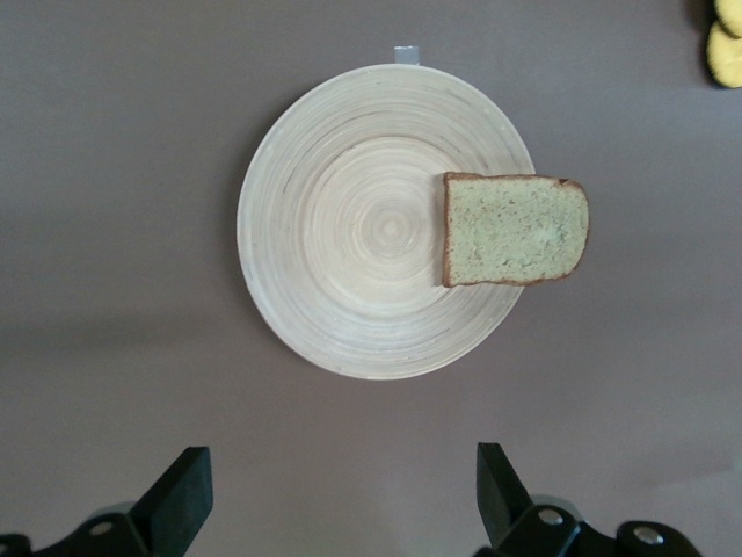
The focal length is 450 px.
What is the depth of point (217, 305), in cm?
44.1
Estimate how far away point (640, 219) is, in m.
0.54
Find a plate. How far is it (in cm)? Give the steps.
Position in the image: (341, 208)
Opposite edges: (367, 377), (397, 64)
Apparent size = sqrt((397 - 367)^2 + (377 - 64)^2) = 314 px
True size: about 29.8 cm
Depth = focal length * true size / apparent size = 450 * 29.8 / 314 = 42.7 cm
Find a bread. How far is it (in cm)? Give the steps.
Position in the image: (516, 229)
Opposite edges: (446, 229), (588, 230)
Apparent size = sqrt((588 - 446)^2 + (230 - 229)^2) = 142 px
True size: about 14.0 cm
Depth = focal length * true size / apparent size = 450 * 14.0 / 142 = 44.4 cm
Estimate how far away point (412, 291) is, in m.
0.48
